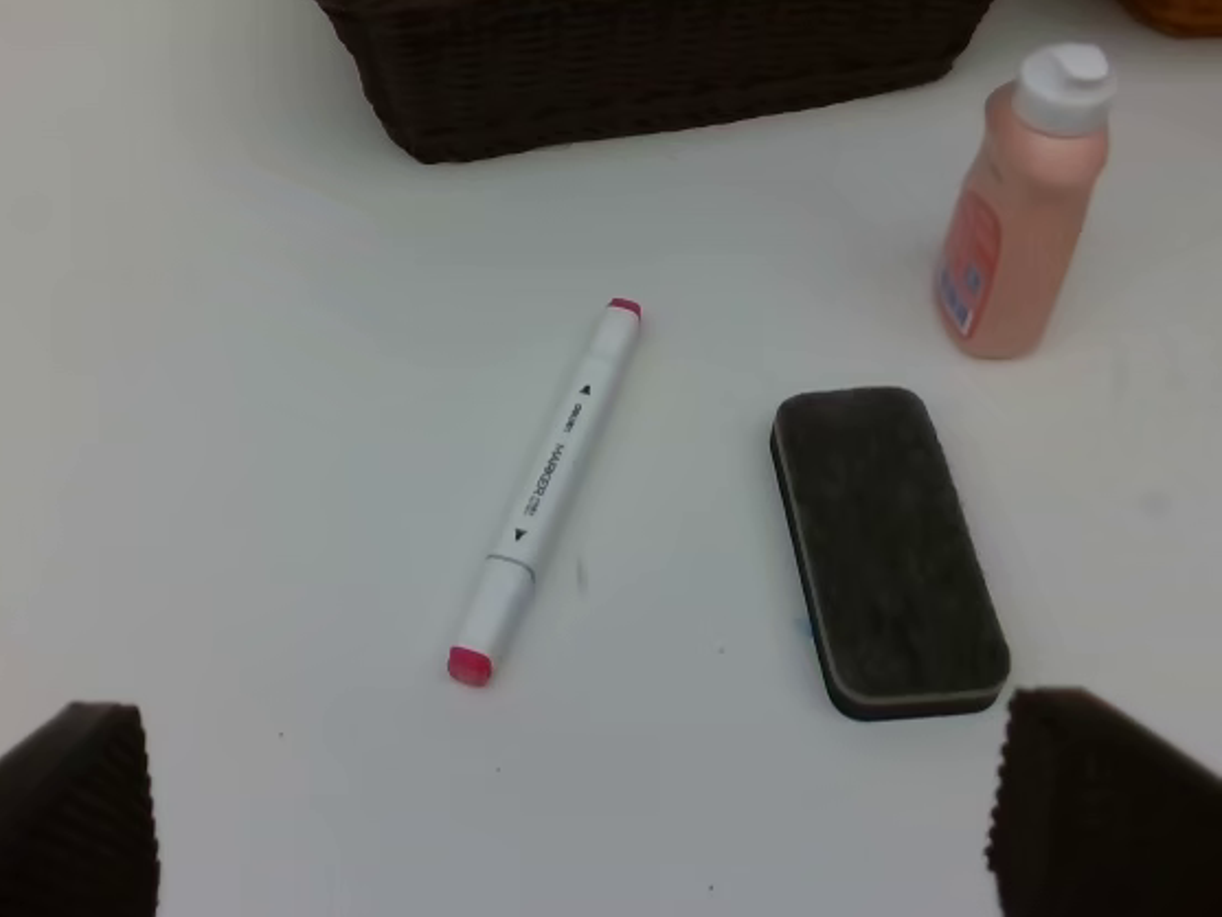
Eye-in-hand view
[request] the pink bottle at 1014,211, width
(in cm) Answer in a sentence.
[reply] Side to side, the width of the pink bottle at 1014,211 is about 3.9 cm.
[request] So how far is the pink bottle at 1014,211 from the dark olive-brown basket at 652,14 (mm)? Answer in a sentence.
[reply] The actual distance between the pink bottle at 1014,211 and the dark olive-brown basket at 652,14 is close to 155 mm.
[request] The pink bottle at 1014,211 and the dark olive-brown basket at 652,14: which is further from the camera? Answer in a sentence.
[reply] Depth comparison of the pink bottle at 1014,211 and the dark olive-brown basket at 652,14: the farther is the dark olive-brown basket.
